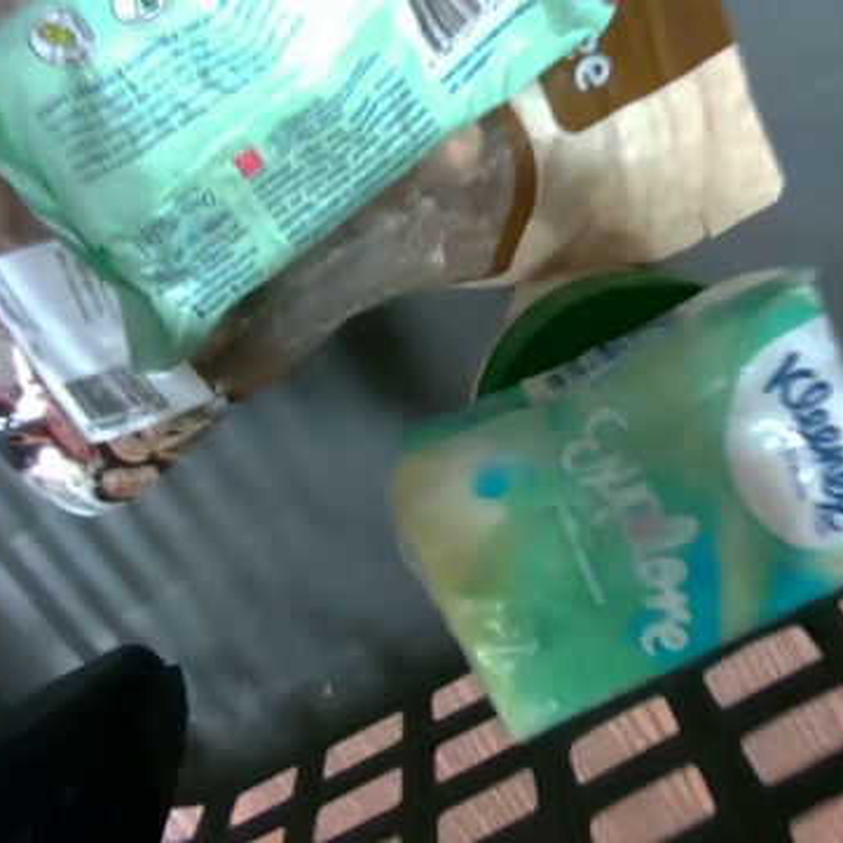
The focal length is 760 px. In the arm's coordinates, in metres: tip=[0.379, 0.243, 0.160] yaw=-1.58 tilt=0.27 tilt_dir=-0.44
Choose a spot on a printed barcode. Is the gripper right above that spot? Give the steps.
Printed barcode: pixel (115, 396)
Spot straight below the gripper: (511, 602)
Offset right in the image ≈ -0.090 m
Offset up in the image ≈ 0.020 m
Image right, in the arm's axes = (cos(yaw), sin(yaw)) = (cos(-1.58), sin(-1.58)) = (-0.009, -1.000)
Image up, in the arm's axes = (-sin(yaw), cos(yaw)) = (1.000, -0.009)
Move = offset right × image right + offset up × image up = -0.090 × (-0.009, -1.000) + 0.020 × (1.000, -0.009) = (0.021, 0.090) m
Goal = tip + move = (0.379, 0.243) + (0.021, 0.090) = (0.400, 0.333) m
Length of the move = √(0.021² + 0.090²) = 0.092 m
Lined up (within 0.02 m)? 0.092 ≥ 0.02, so no
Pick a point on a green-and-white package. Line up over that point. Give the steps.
Green-and-white package: pixel (645, 502)
Spot straight below the gripper: (511, 602)
Offset right in the image ≈ 0.021 m
Offset up in the image ≈ 0.016 m
Image right, in the arm's axes = (cos(yaw), sin(yaw)) = (cos(-1.58), sin(-1.58)) = (-0.009, -1.000)
Image up, in the arm's axes = (-sin(yaw), cos(yaw)) = (1.000, -0.009)
Move = offset right × image right + offset up × image up = 0.021 × (-0.009, -1.000) + 0.016 × (1.000, -0.009) = (0.016, -0.021) m
Goal = tip + move = (0.379, 0.243) + (0.016, -0.021) = (0.395, 0.222) m
Length of the move = √(0.016² + (-0.021)²) = 0.026 m
Lined up before the move (within 0.02 m)? 0.026 ≥ 0.02, so no
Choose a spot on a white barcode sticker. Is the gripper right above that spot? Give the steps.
White barcode sticker: pixel (52, 300)
Spot straight below the gripper: (511, 602)
Offset right in the image ≈ -0.100 m
Offset up in the image ≈ 0.044 m
Image right, in the arm's axes = (cos(yaw), sin(yaw)) = (cos(-1.58), sin(-1.58)) = (-0.009, -1.000)
Image up, in the arm's axes = (-sin(yaw), cos(yaw)) = (1.000, -0.009)
Move = offset right × image right + offset up × image up = -0.100 × (-0.009, -1.000) + 0.044 × (1.000, -0.009) = (0.045, 0.100) m
Goal = tip + move = (0.379, 0.243) + (0.045, 0.100) = (0.424, 0.343) m
Length of the move = √(0.045² + 0.100²) = 0.110 m
Lined up (within 0.02 m)? 0.110 ≥ 0.02, so no
